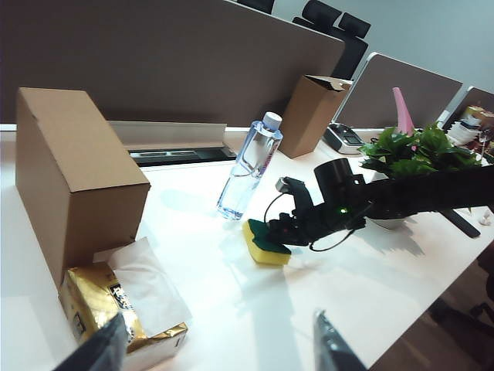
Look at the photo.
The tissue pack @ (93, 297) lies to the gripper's left.
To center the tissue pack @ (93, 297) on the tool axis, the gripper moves 178 mm to the left and 230 mm down.
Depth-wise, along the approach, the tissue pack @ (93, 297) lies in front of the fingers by 228 mm.
